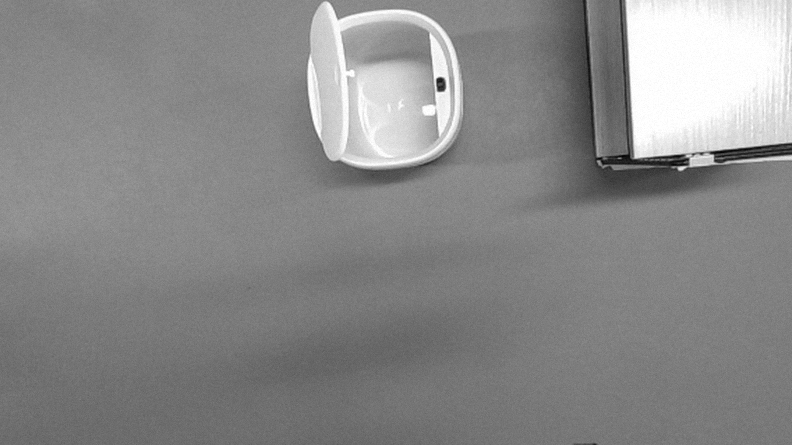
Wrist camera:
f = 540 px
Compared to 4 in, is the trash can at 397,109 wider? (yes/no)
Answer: Yes
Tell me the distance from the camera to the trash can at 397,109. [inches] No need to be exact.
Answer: Approx. 23 in
